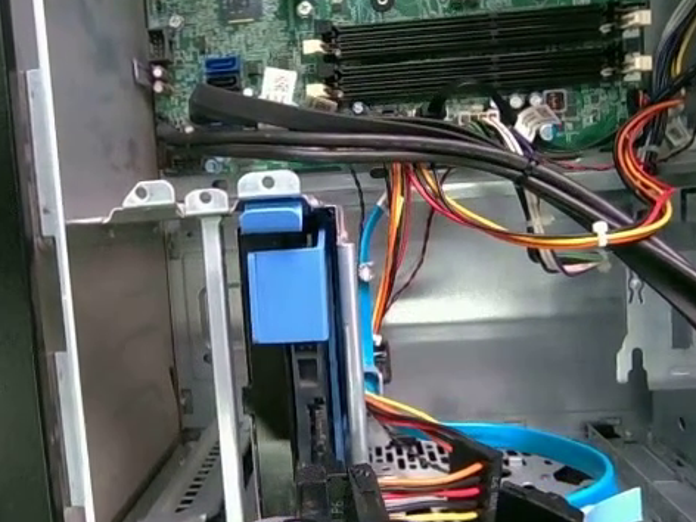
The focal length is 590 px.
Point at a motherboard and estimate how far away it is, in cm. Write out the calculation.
Location: (372, 8)
Edges: (148, 25), (636, 25)
Span in the image = 636 - 148 = 488 px
Real span: about 23.6 cm
Distance = focal length * real span / span in the image = 590 * 23.6 / 488 = 28.5 cm
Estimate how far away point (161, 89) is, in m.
0.29
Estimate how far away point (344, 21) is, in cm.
29.1
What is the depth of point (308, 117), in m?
0.23
